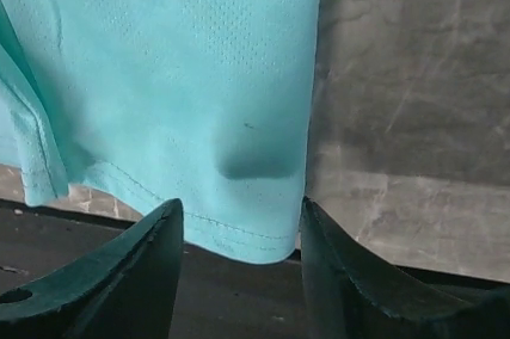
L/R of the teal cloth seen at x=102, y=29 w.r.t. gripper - Left
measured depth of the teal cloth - 0.141m
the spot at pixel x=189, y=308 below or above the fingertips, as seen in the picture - Below
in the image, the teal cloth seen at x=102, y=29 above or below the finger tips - Above
